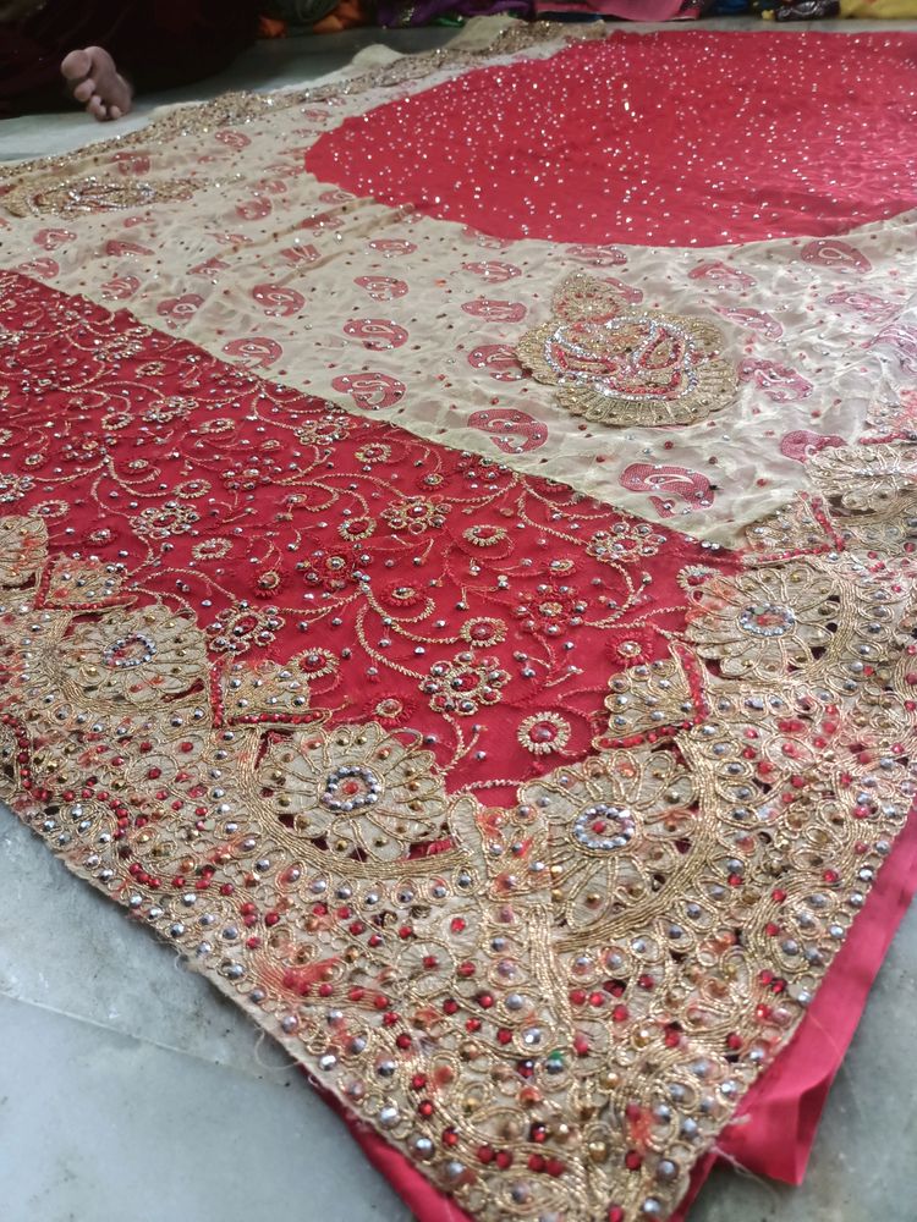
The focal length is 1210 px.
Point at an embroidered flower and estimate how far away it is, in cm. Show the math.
Pixel: (356, 791)
Edge pixels: (261, 769), (446, 815)
Apparent size = √((446 − 261)² + (815 − 769)²) = 191 px
Physical size ≈ 9.2 cm
Depth = focal length × physical size / apparent size = 1210 × 9.2 / 191 = 58.3 cm
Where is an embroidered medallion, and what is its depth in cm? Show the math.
Pixel: (627, 358)
Edge pixels: (530, 331), (735, 392)
Apparent size = √((735 − 530)² + (392 − 331)²) = 214 px
Physical size ≈ 14.8 cm
Depth = focal length × physical size / apparent size = 1210 × 14.8 / 214 = 83.7 cm
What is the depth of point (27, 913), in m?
0.570
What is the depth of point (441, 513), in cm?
72.8
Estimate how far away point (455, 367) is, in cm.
85.7
